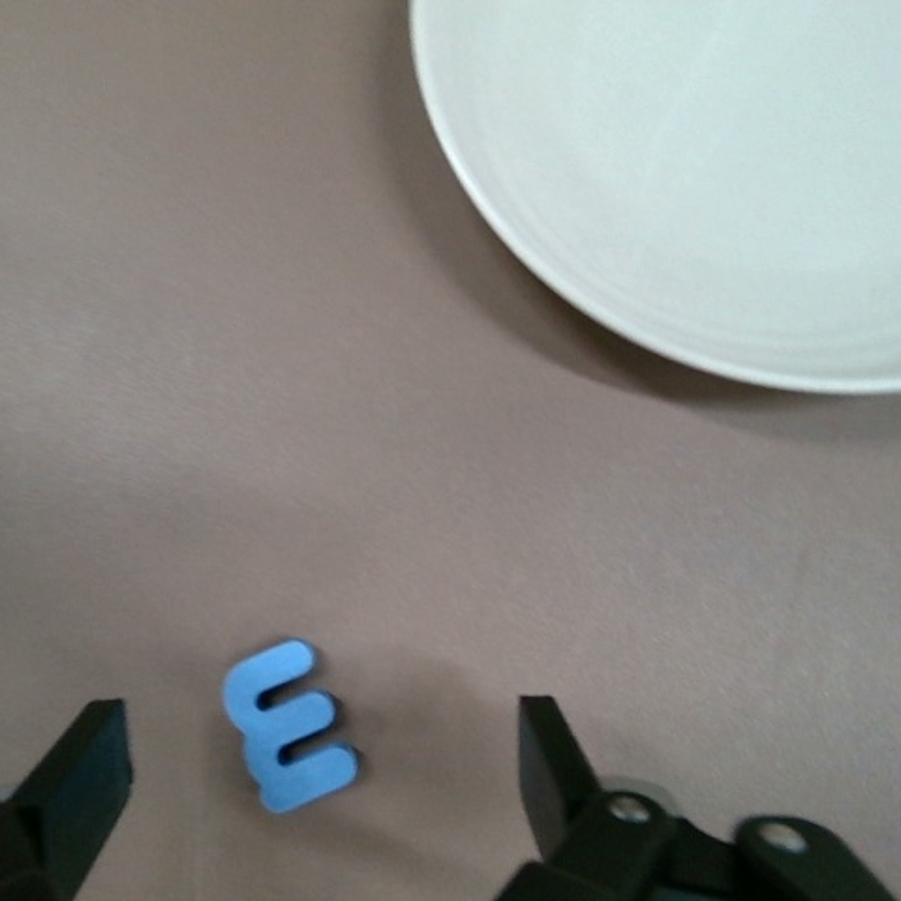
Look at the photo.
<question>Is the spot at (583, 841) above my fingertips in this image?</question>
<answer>no</answer>
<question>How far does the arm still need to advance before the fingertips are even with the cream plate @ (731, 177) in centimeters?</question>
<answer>4.9 centimeters</answer>
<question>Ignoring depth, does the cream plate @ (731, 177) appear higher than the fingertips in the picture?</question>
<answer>yes</answer>
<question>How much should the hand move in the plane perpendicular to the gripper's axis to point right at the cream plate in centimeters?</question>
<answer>11.1 centimeters right, 13.1 centimeters up</answer>
